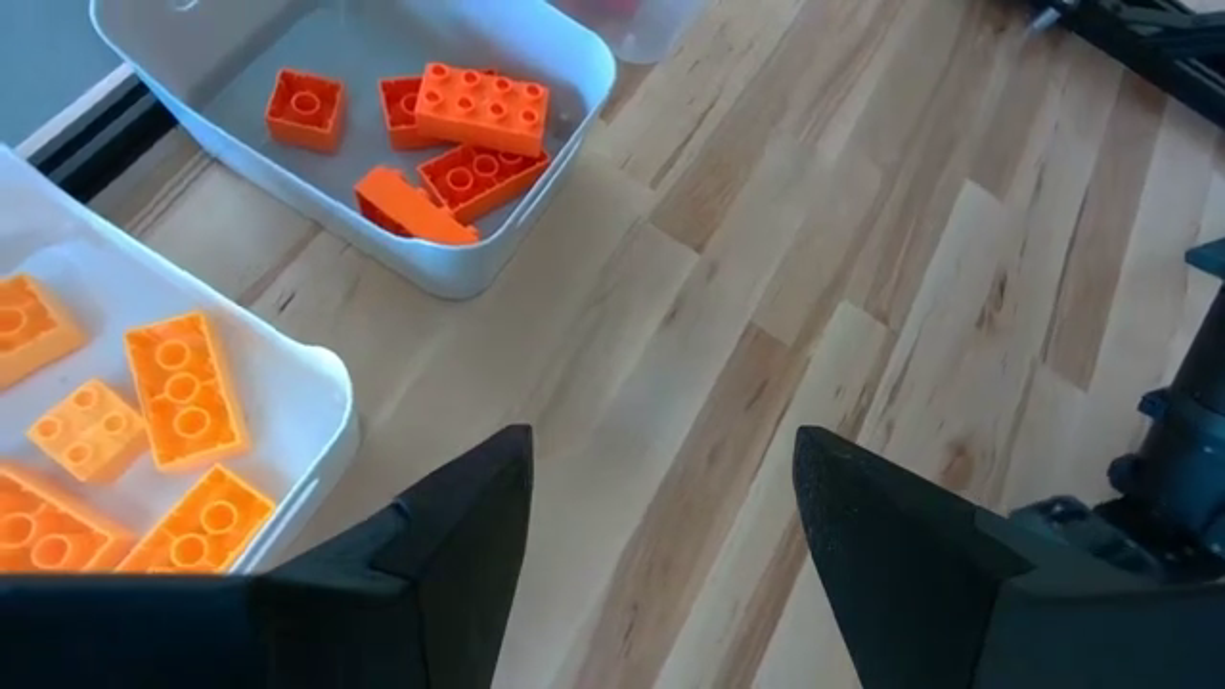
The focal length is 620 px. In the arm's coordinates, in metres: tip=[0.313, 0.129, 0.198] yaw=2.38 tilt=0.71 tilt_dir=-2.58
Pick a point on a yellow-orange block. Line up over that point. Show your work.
Yellow-orange block: pixel (58, 536)
Going straight down, the gripper lands at: (553, 529)
Offset right in the image ≈ -0.200 m
Offset up in the image ≈ -0.006 m
Image right, in the arm's axes = (cos(yaw), sin(yaw)) = (cos(2.38), sin(2.38)) = (-0.724, 0.690)
Image up, in the arm's axes = (-sin(yaw), cos(yaw)) = (-0.690, -0.724)
Move = offset right × image right + offset up × image up = -0.200 × (-0.724, 0.690) + (-0.006) × (-0.690, -0.724) = (0.149, -0.134) m
Goal = tip + move = (0.313, 0.129) + (0.149, -0.134) = (0.462, -0.005) m
Distance to move = √(0.149² + (-0.134)²) = 0.200 m
Lined up to begin with (within 0.02 m)? 0.200 ≥ 0.02, so no
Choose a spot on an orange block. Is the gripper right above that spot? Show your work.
Orange block: pixel (177, 356)
Going straight down, the gripper lands at: (553, 529)
Offset right in the image ≈ -0.173 m
Offset up in the image ≈ 0.071 m
Image right, in the arm's axes = (cos(yaw), sin(yaw)) = (cos(2.38), sin(2.38)) = (-0.724, 0.690)
Image up, in the arm's axes = (-sin(yaw), cos(yaw)) = (-0.690, -0.724)
Move = offset right × image right + offset up × image up = -0.173 × (-0.724, 0.690) + 0.071 × (-0.690, -0.724) = (0.076, -0.171) m
Goal = tip + move = (0.313, 0.129) + (0.076, -0.171) = (0.389, -0.042) m
Distance to move = √(0.076² + (-0.171)²) = 0.187 m
Lined up (within 0.02 m)? 0.187 ≥ 0.02, so no
